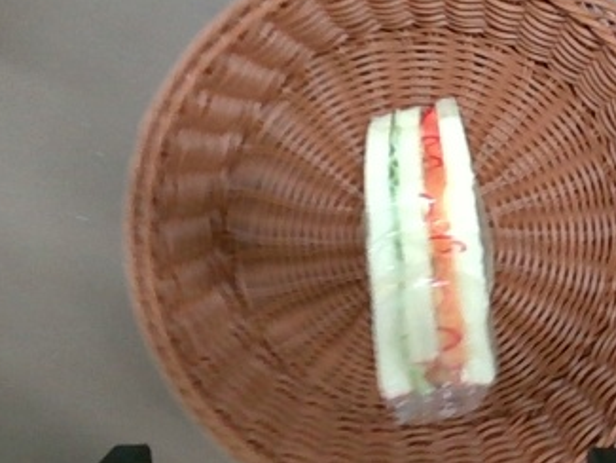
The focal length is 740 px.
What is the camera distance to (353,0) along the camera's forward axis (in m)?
0.36

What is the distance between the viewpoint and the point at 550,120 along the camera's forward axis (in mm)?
371

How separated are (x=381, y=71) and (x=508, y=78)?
6.7cm

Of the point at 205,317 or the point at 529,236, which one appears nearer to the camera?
the point at 529,236

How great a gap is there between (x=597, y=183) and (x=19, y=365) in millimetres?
350

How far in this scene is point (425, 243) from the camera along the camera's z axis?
12.19 inches

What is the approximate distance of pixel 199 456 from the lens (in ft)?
1.49

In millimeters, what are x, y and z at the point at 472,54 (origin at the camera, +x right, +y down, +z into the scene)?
(86, -93, 376)

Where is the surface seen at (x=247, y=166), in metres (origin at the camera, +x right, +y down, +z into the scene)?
(-0.031, -0.036, 0.410)

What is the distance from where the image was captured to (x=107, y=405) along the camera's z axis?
1.511ft

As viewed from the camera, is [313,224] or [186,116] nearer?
[186,116]

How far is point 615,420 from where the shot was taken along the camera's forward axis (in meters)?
0.35

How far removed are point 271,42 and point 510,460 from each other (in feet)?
0.81

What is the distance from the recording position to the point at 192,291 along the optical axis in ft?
1.33

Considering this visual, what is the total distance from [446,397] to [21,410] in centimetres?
29.1

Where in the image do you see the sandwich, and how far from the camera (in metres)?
(429, 255), 0.307 metres

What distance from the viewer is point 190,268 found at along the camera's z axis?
15.95 inches

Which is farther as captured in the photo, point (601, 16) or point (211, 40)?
point (211, 40)
